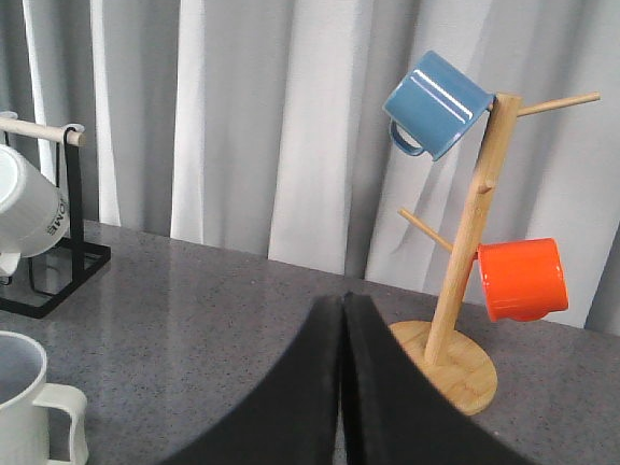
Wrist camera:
Width-wise, the cup near (x=436, y=102) comes in at 6.6cm.
From the viewpoint of this photo, the cup near (x=436, y=102) is 42.9cm away.
